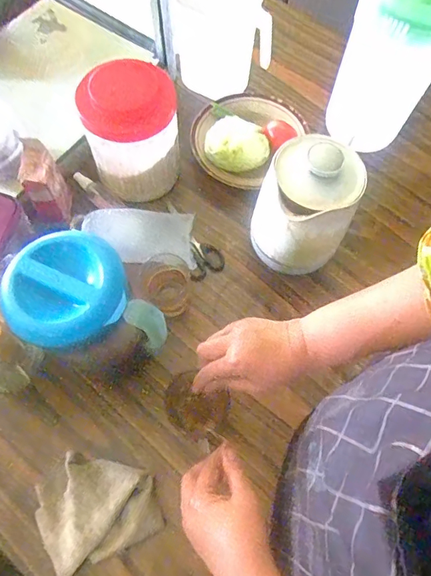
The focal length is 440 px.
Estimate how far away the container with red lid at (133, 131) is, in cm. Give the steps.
Endpoints: (128, 59), (129, 203)
Actual size ~ 22.6 cm
Size in pixels = sqrt((129 - 128)**2 + (203 - 59)**2) = 144 px
Depth = focal length * actual size / size in pixels = 440 * 22.6 / 144 = 69.1 cm
